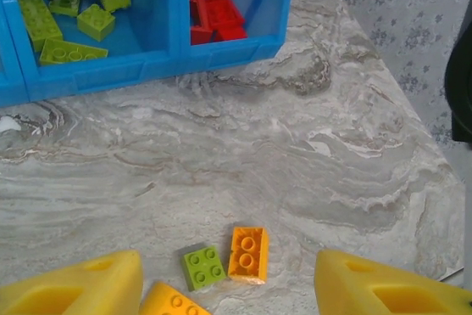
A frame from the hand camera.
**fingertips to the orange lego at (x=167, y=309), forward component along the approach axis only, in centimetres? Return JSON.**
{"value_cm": 12.0}

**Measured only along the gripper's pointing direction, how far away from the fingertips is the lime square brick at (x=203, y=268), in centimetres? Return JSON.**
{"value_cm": 15.4}

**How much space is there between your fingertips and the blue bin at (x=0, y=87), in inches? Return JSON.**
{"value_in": 11.2}

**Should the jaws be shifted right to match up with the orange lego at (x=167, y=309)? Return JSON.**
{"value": false}

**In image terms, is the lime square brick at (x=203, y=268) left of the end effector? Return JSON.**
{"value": true}

